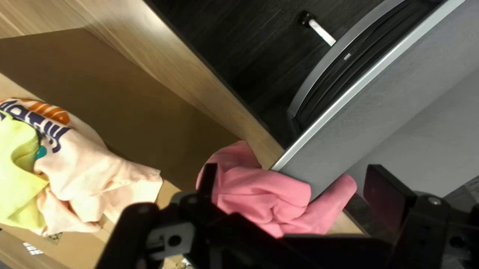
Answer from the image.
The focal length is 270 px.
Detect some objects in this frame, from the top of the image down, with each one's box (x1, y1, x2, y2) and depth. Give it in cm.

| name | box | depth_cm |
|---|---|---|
| cardboard box | [0, 29, 238, 269] | 50.2 |
| pink cloth | [0, 99, 163, 236] | 39.0 |
| yellow cloth | [0, 111, 48, 229] | 38.2 |
| pink cloth | [207, 141, 357, 238] | 29.0 |

